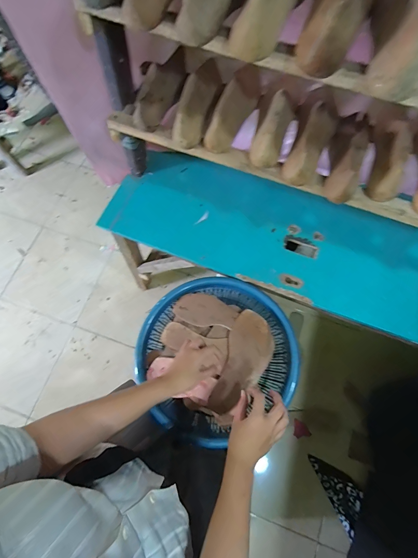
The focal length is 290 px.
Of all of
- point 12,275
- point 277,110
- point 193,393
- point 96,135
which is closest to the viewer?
point 277,110

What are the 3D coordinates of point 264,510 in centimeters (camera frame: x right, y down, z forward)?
(20.3, 85.0, 108.2)

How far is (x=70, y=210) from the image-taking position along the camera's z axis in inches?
58.65

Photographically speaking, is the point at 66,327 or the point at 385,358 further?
the point at 66,327

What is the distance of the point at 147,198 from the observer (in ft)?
2.715

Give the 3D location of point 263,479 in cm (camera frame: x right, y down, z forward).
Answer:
(21.0, 77.0, 113.1)

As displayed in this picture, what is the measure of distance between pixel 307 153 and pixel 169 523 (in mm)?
587

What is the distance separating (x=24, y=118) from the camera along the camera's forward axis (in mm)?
1768

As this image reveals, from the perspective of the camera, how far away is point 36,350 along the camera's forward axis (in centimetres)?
125.2

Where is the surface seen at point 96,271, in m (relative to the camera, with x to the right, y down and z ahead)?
(-0.538, -0.033, 1.392)

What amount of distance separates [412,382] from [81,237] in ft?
4.657

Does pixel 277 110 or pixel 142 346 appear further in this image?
pixel 142 346

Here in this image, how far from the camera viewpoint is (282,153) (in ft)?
1.788

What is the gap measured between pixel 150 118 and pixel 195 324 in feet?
1.512

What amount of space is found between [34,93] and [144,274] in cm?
144.1

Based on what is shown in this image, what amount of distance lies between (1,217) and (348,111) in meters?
1.599

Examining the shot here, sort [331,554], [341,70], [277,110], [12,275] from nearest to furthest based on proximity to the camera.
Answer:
[341,70] < [277,110] < [331,554] < [12,275]

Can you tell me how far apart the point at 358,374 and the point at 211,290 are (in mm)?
773

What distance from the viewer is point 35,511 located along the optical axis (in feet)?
0.774

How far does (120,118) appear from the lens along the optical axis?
0.605m

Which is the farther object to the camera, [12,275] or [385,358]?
[12,275]

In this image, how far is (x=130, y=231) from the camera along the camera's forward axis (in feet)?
2.691

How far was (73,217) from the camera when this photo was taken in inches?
58.26
